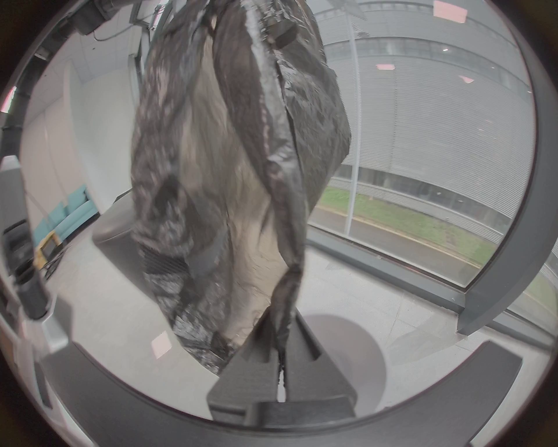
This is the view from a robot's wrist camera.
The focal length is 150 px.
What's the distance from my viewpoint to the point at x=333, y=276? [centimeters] 54.7
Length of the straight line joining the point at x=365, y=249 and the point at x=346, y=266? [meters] 0.105
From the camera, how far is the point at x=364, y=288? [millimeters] 479
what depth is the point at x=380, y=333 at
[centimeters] 34.3
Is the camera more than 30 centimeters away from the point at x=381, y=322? yes
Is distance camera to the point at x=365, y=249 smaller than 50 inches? yes
